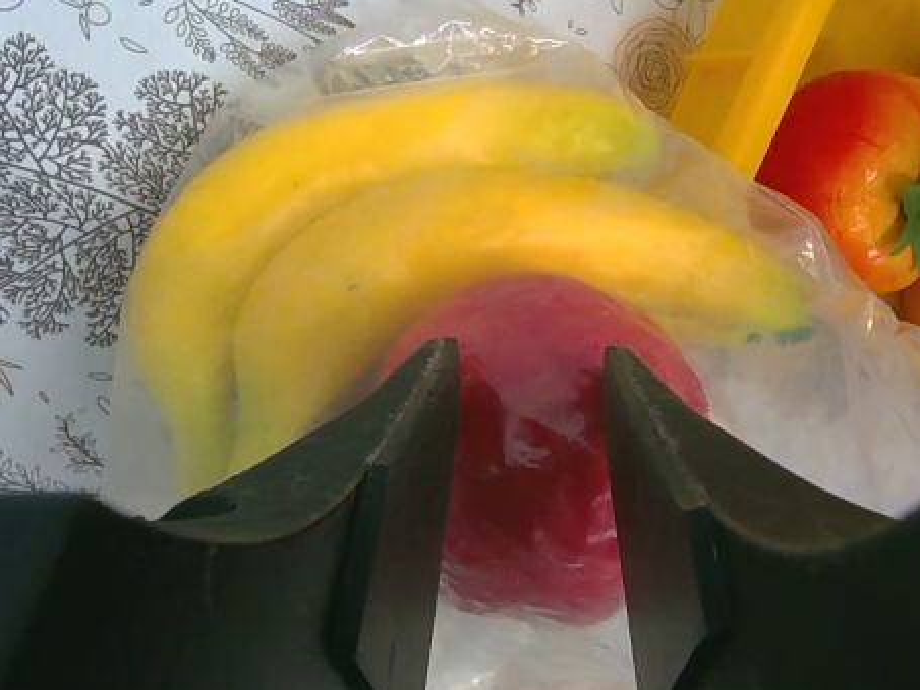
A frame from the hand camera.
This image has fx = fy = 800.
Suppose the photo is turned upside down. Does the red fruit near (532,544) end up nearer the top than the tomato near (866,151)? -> Yes.
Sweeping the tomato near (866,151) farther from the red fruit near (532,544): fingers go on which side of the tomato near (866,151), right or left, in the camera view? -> Left.
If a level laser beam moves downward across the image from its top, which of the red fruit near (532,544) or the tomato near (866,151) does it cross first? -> The tomato.
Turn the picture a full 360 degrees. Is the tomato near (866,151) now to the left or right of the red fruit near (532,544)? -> Right.
